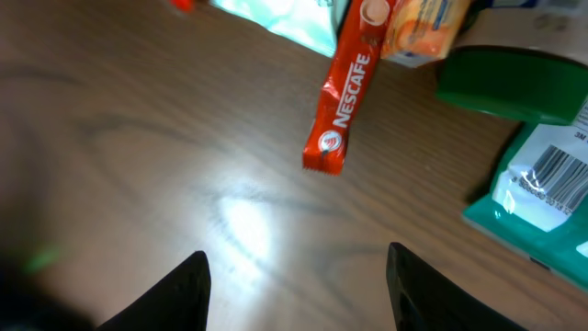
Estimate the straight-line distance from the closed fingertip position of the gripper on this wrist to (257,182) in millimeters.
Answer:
133

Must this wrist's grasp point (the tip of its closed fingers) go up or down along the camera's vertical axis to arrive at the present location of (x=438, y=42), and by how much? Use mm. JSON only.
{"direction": "up", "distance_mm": 93}

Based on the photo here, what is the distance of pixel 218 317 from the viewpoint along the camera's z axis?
0.822ft

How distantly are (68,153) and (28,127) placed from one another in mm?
39

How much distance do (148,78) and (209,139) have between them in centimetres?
6.3

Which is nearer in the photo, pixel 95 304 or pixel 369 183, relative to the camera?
pixel 369 183

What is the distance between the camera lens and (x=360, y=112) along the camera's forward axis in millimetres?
204

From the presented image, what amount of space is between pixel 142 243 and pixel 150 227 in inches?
0.64

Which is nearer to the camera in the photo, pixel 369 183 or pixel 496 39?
pixel 496 39

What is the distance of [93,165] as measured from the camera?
0.779ft

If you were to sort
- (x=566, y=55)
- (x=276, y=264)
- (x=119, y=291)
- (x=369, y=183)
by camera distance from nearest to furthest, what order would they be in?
(x=566, y=55) → (x=369, y=183) → (x=276, y=264) → (x=119, y=291)

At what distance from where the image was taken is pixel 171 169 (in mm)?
230

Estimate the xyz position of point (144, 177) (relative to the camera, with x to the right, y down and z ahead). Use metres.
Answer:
(-0.115, 0.011, 0.234)

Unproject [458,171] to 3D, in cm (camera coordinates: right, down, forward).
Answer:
(11.5, 0.5, 20.4)

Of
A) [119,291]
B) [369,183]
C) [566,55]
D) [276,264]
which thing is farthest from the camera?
[119,291]

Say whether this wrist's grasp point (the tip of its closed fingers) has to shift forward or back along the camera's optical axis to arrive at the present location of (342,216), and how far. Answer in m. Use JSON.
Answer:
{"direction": "forward", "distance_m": 0.125}

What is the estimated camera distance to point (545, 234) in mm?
191

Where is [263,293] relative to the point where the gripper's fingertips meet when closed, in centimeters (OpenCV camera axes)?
(-2.2, 7.0, 14.6)

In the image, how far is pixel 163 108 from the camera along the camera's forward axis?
0.726ft

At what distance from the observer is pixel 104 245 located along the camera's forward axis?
0.251 m

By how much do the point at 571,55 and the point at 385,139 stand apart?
101 mm

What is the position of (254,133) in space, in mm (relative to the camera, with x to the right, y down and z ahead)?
(-26, -22, 216)

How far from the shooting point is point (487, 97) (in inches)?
5.52

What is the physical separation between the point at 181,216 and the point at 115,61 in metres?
0.127

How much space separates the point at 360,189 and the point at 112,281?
0.226 meters

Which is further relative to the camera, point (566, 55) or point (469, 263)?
point (469, 263)

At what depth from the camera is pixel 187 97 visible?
21.7 cm
